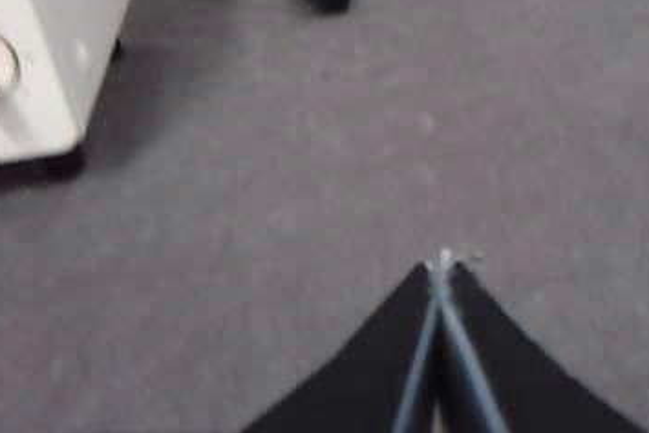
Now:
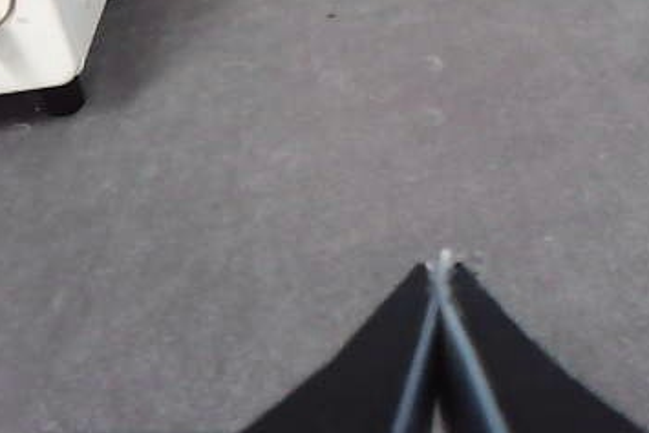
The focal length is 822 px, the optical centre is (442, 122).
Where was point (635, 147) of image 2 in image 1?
[621, 205]
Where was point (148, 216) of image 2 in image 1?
[147, 280]
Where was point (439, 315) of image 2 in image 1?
on the gripper
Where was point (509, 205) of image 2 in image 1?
[499, 264]
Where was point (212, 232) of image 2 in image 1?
[209, 296]
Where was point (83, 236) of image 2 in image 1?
[82, 301]
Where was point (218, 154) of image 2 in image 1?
[215, 216]
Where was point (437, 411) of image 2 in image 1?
on the gripper
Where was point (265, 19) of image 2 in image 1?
[261, 81]
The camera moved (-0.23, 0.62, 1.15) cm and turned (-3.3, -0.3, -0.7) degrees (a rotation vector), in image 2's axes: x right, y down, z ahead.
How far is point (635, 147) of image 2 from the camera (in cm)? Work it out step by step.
Same point in image 1: (621, 205)
Lens distortion: small
With the camera's turn undone = (621, 205) rotated by (3.3, 0.3, 0.7) degrees = (624, 160)
Disparity in y = 160 - 147 = 13 px
Pixels from centre = 160 - 122 = 38 px
Depth = (focal length × move down - pixels from centre × move ahead) / disparity = (822 × 0.62 - 38 × 1.15) / 13 = (509.64 - 43.7) / 13 = 465.94 / 13 = 35.8 cm
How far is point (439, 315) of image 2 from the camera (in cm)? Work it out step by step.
Same point in image 1: it moves with the camera, so can't triangulate
Estimated depth ≈ 11.1 cm
